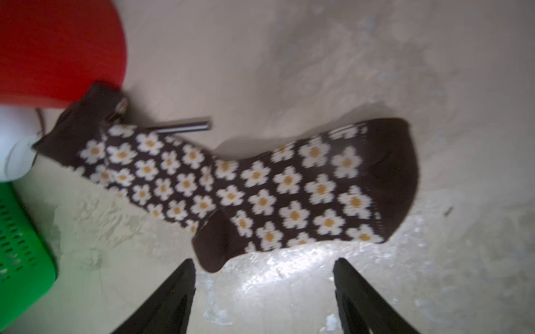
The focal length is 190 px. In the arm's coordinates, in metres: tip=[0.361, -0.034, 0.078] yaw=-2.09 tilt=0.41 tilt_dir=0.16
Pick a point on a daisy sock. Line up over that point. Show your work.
Daisy sock: at (331, 187)
Spot straight below the gripper: (284, 223)
Error right in the image ≈ 0.034 m
Error up in the image ≈ 0.030 m
Image right, in the arm's axes = (cos(yaw), sin(yaw)) = (cos(-2.09), sin(-2.09)) = (-0.496, -0.868)
Image up, in the arm's axes = (-sin(yaw), cos(yaw)) = (0.868, -0.496)
Move = error right × image right + error up × image up = 0.034 × (-0.496, -0.868) + 0.030 × (0.868, -0.496) = (0.009, -0.044) m
New position = tip + move = (0.361, -0.034) + (0.009, -0.044) = (0.370, -0.078) m
Distance to move = √(0.009² + (-0.044)²) = 0.045 m
Lined up to begin with (within 0.02 m)? 0.045 ≥ 0.02, so no
